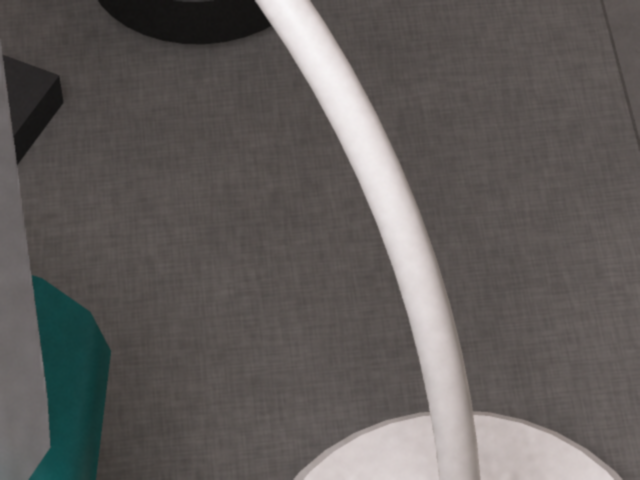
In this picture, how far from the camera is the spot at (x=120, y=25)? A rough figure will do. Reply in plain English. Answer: The camera is 973 mm from the spot at (x=120, y=25).
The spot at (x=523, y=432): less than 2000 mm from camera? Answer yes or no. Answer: Yes
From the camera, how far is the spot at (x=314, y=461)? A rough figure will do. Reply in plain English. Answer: Around 813 mm.
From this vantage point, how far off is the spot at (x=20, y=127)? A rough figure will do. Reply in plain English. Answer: Maybe 913 mm.
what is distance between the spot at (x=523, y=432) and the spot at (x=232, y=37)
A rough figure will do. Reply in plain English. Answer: About 246 mm.
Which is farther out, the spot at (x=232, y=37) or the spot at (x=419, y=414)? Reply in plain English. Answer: The spot at (x=232, y=37).
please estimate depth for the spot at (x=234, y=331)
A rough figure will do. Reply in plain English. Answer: 868 mm, roughly.
